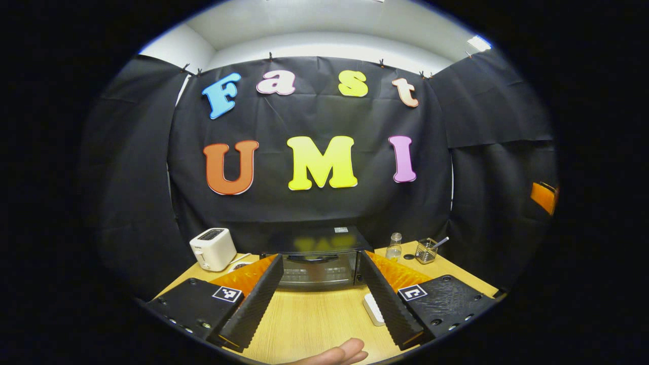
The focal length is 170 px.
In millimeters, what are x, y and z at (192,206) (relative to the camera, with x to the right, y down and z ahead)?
(-667, 119, 629)

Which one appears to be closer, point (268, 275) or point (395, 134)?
point (268, 275)

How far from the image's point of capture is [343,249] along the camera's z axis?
40.6 cm

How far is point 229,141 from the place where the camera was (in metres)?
0.690

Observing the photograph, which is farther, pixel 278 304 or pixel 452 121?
pixel 452 121

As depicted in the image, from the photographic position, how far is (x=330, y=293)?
407 mm

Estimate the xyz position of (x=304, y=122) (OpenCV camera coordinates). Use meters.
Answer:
(-0.094, -0.368, 0.771)

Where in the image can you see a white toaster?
(213, 248)

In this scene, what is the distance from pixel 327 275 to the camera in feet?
1.377

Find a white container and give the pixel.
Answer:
(374,309)

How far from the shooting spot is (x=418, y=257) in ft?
1.714

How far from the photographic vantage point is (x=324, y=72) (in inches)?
30.13

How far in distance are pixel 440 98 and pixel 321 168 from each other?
1103mm

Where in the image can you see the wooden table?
(314, 319)

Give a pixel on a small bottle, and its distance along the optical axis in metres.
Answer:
[393, 247], 0.477 metres

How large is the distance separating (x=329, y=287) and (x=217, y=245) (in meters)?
0.440

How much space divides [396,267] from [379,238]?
2.483 feet

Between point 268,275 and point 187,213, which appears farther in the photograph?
point 187,213

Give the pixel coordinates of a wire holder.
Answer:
(426, 251)

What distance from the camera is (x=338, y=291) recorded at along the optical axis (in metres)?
0.417

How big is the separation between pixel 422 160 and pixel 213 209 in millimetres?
1171

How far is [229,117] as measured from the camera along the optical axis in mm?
678

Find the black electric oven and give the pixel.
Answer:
[318, 263]
